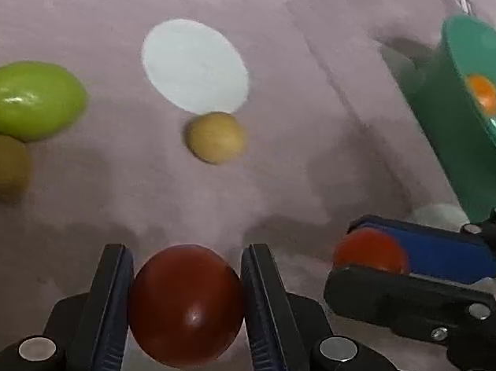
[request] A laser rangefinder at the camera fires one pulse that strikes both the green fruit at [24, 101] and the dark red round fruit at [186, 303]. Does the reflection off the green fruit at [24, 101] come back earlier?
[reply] no
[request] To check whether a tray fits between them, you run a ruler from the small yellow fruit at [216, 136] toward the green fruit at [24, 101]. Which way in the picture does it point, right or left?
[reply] left
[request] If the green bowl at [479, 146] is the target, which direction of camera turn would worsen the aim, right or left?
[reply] left
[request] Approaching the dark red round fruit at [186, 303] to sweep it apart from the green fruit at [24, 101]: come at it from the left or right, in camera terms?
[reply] left
